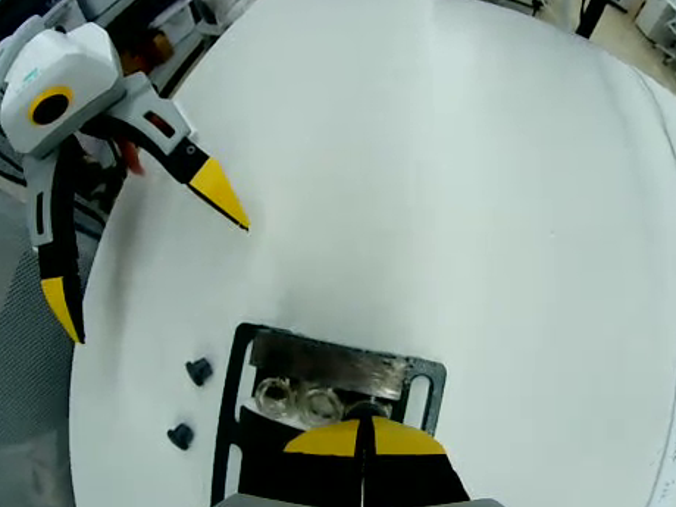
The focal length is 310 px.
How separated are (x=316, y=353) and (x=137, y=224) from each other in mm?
209

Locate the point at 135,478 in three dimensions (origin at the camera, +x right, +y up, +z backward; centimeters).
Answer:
(-17.0, -17.7, -16.4)

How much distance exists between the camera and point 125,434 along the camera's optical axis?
17.8 centimetres

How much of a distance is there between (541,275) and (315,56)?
0.979ft

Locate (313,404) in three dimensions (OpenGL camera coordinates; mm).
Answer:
(-12, -71, -134)

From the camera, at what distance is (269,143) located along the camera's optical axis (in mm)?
247

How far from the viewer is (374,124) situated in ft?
0.795

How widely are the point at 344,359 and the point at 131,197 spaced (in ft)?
0.831

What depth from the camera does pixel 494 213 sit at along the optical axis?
206 mm

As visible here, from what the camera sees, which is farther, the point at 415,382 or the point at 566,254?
the point at 566,254

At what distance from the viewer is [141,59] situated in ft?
3.938

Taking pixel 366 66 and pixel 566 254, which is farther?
pixel 366 66

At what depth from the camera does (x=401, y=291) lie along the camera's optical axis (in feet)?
0.637

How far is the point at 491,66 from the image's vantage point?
0.860ft

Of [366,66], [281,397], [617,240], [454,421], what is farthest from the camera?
[366,66]

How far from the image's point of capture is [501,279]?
18.9 centimetres

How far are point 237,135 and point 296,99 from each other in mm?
63

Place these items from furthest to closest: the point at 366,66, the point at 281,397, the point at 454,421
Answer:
the point at 366,66 → the point at 454,421 → the point at 281,397

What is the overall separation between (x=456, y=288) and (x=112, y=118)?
0.809 ft

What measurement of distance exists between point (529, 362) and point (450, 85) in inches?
9.77

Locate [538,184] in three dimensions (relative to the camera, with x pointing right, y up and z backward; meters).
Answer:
(0.160, 0.059, -0.210)

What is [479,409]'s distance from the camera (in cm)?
16.3
